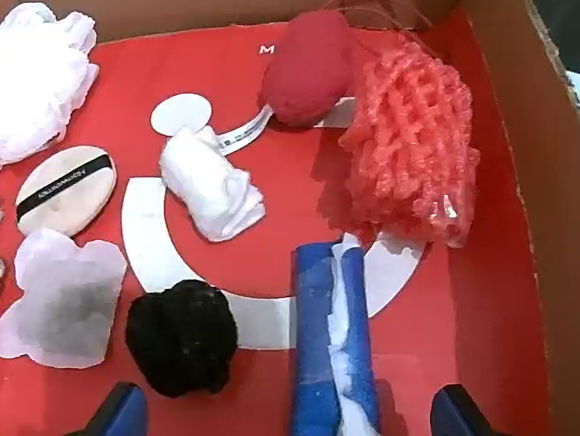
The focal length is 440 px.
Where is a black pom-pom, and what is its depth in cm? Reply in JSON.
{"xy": [181, 335], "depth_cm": 13.3}
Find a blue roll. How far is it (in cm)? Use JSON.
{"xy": [335, 415], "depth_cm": 13.6}
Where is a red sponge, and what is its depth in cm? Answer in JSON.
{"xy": [308, 79], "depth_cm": 18.5}
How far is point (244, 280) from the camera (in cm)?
17.3
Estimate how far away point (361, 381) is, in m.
0.138
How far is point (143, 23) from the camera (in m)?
0.238
